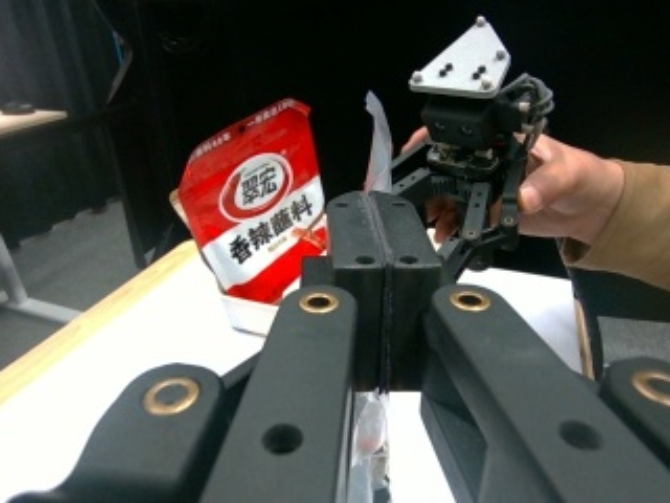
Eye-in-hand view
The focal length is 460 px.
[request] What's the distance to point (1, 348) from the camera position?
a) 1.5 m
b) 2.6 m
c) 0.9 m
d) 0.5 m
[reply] a
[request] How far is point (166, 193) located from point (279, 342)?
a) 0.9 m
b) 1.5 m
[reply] b
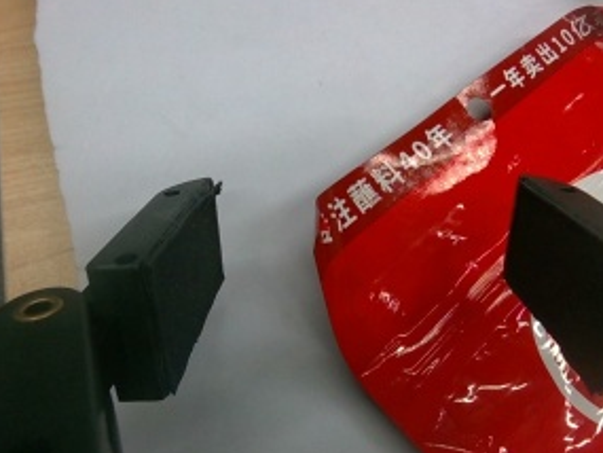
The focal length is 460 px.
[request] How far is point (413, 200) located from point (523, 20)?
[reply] 0.1 m
